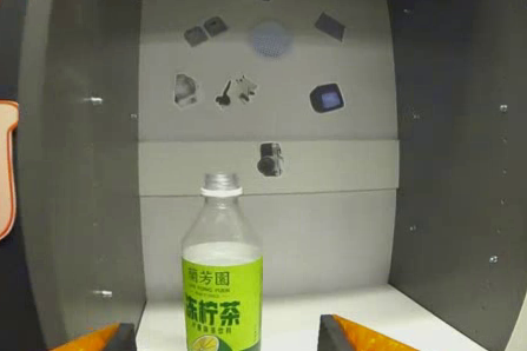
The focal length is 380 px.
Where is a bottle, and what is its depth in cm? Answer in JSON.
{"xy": [222, 246], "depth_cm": 25.2}
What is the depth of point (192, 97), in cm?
48.2
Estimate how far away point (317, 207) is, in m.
0.480
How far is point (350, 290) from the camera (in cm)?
49.0
